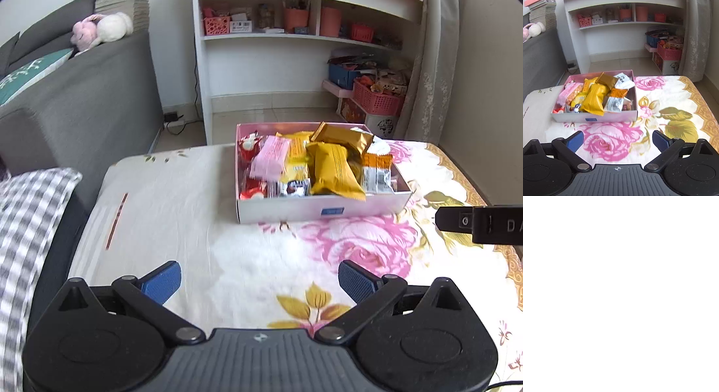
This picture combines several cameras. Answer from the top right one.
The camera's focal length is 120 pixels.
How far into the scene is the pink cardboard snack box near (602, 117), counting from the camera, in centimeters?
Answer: I'd estimate 31 centimeters.
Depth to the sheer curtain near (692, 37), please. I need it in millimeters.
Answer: Somewhere near 615 millimeters.
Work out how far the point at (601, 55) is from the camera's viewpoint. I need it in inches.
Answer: Close to 49 inches.
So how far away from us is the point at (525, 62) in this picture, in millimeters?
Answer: That's 515 millimeters.
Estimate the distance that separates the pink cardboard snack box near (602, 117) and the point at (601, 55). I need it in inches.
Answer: Just about 43 inches.
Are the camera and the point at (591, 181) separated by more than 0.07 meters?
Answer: Nope
